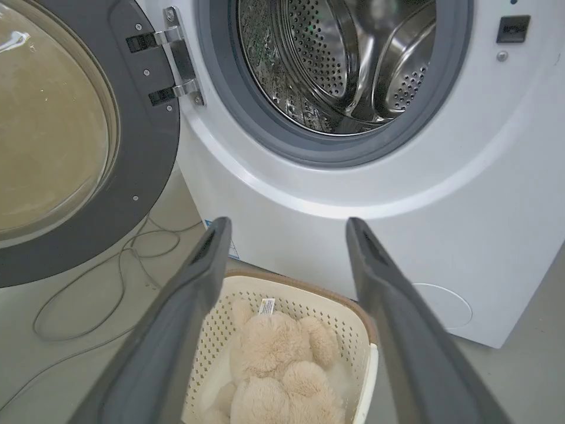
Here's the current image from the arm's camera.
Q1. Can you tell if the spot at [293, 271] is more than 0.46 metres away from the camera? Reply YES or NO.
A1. YES.

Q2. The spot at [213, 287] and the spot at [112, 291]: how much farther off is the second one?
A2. 0.659 metres.

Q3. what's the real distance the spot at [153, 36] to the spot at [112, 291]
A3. 0.630 metres.

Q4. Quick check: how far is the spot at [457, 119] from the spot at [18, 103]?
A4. 0.498 metres.

